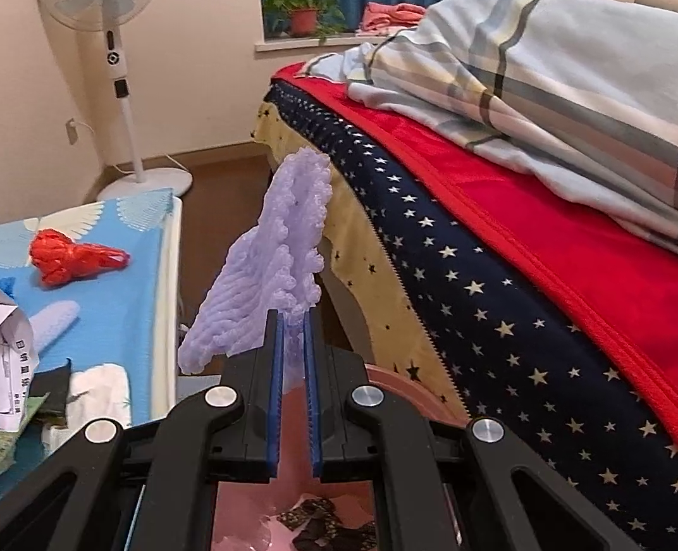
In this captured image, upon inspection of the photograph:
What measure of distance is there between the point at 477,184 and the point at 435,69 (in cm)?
20.7

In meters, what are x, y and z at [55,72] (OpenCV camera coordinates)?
(-0.950, -0.669, 0.921)

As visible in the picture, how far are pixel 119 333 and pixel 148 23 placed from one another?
4.570ft

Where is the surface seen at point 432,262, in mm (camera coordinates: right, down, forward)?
(74, -9, 300)

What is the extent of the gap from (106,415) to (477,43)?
0.55 meters

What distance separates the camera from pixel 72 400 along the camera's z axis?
11.07 inches

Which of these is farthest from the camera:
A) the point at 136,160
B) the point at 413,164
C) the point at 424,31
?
the point at 136,160

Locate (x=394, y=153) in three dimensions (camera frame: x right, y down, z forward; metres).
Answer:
(0.062, -0.132, 0.408)

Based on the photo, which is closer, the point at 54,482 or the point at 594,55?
the point at 54,482

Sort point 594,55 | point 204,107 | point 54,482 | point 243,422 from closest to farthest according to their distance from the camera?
point 54,482 < point 243,422 < point 594,55 < point 204,107

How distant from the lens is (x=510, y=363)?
232 mm

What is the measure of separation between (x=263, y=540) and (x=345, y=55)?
0.95 meters

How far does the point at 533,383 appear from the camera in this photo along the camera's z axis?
215 millimetres

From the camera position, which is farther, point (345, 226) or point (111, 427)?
point (345, 226)

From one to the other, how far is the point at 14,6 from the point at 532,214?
126.8 centimetres

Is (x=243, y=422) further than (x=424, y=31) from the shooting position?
No

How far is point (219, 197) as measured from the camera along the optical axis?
4.465ft

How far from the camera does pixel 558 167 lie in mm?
298

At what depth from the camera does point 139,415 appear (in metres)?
0.28

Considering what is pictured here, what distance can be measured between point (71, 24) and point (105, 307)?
114.9 centimetres

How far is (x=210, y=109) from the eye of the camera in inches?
57.35

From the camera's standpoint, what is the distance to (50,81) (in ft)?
2.93

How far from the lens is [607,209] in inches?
9.91
